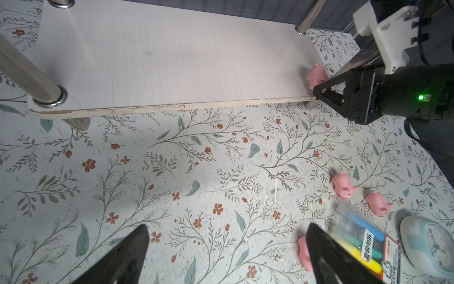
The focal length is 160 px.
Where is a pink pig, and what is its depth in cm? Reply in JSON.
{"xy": [380, 207], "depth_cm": 31.9}
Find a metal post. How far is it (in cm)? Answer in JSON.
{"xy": [309, 18], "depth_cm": 36.0}
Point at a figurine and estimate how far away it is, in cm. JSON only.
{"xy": [303, 256], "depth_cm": 25.0}
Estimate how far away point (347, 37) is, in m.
0.591
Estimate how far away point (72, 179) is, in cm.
21.7
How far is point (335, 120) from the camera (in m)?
0.408
